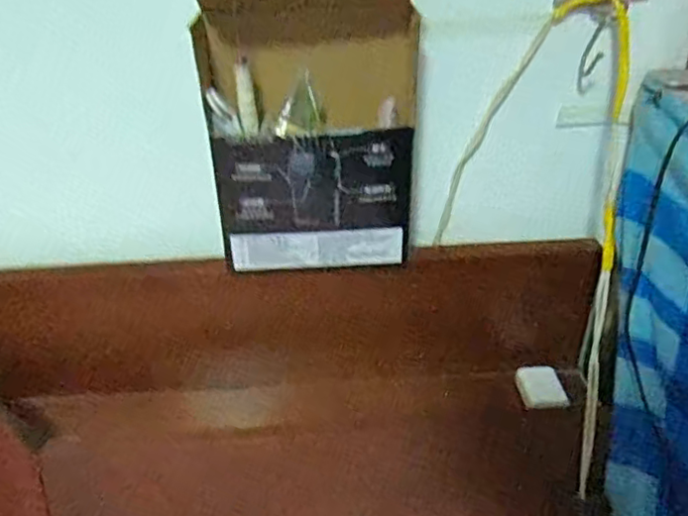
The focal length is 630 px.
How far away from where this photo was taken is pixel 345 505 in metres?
0.646

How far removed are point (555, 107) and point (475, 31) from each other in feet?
0.334

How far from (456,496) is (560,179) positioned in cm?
33.1

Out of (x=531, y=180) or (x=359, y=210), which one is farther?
(x=531, y=180)

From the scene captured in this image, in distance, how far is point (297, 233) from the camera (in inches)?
21.06

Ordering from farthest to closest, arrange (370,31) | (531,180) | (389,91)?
(531,180) → (389,91) → (370,31)

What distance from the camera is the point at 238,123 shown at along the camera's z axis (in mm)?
489

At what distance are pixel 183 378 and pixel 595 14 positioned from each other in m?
0.507

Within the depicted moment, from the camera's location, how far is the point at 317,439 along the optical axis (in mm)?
644

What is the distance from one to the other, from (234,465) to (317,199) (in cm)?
30.6

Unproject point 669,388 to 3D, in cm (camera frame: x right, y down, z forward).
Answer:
(26.5, 10.7, 52.1)

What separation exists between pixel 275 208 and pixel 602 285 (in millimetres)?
289

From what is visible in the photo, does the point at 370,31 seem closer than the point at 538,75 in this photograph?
Yes

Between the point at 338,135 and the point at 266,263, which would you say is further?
the point at 266,263

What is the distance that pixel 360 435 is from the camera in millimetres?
645

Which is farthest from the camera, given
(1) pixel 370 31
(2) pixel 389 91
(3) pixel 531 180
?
(3) pixel 531 180

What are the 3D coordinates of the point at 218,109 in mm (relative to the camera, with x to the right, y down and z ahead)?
(-96, -114, 476)

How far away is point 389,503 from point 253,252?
308 mm

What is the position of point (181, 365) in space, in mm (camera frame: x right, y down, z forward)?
(-165, 110, 632)

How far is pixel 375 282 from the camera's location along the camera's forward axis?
2.027 feet

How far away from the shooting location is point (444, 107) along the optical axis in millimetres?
550

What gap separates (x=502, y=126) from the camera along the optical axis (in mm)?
571

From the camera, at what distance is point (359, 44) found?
483 mm
